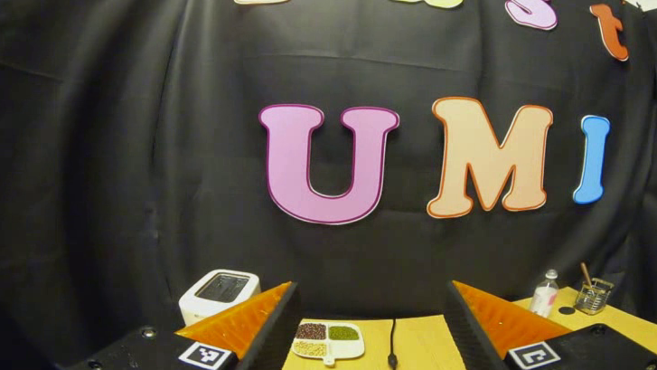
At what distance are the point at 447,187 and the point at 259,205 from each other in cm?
45.4

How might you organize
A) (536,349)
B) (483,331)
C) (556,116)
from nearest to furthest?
1. (536,349)
2. (483,331)
3. (556,116)

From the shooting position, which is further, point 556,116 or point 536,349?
point 556,116

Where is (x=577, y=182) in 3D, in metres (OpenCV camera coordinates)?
(0.713, 0.017, 0.608)

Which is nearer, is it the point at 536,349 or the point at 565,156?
the point at 536,349

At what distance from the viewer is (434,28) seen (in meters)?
0.588

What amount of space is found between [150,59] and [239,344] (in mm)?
824

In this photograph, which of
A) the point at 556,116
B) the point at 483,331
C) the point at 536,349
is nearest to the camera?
the point at 536,349

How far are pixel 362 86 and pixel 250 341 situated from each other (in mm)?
634

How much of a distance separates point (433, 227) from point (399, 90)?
380mm

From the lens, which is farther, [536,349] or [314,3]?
[314,3]

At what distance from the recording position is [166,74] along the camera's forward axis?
2.195 feet

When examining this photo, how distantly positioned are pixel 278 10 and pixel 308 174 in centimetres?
49.8

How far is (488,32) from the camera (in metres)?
0.569

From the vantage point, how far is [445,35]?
587 millimetres

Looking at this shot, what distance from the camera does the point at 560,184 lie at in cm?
61.4

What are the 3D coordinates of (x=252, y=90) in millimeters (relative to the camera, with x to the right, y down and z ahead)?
(-195, -258, 662)

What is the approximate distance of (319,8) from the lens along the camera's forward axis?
61.5 centimetres

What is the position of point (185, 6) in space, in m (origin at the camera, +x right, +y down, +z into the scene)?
(-0.472, -0.584, 0.644)

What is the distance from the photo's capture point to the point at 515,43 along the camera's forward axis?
0.563m

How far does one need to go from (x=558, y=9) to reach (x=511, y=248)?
86.2 cm

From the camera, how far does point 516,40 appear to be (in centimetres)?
56.1

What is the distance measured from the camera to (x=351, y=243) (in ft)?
2.242
